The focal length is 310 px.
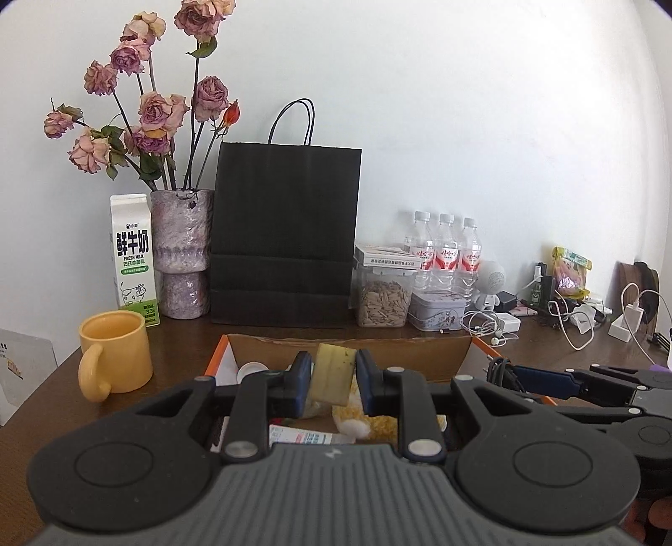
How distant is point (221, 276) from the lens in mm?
535

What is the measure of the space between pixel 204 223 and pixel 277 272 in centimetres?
16.0

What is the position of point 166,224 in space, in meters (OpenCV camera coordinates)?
(-0.289, -0.097, 0.481)

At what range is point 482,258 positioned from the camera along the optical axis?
0.724m

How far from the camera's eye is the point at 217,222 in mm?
513

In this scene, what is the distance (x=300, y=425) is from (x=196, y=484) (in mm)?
281

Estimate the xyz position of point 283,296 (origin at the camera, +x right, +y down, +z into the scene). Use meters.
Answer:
(-0.090, 0.029, 0.556)

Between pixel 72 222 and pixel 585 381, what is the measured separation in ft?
2.992

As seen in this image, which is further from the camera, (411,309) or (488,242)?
(488,242)

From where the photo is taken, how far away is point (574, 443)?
4.8cm

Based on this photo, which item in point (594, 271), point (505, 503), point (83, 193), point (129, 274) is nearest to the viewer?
point (505, 503)

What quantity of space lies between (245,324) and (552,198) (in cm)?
86.0

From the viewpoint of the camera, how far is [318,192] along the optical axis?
0.525m

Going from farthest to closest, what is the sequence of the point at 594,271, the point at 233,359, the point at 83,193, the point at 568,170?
the point at 594,271 > the point at 568,170 > the point at 83,193 > the point at 233,359

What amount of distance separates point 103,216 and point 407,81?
751mm

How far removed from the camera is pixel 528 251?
74.1 cm

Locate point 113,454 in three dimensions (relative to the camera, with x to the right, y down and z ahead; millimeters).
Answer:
(-47, 37, 46)

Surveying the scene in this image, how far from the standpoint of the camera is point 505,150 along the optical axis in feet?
2.165

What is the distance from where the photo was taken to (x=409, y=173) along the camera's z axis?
2.116 ft

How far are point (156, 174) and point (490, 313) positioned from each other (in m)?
0.728

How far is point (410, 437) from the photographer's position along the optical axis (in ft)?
0.206

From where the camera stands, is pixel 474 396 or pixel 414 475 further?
pixel 474 396

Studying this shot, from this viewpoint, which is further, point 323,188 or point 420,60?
point 420,60
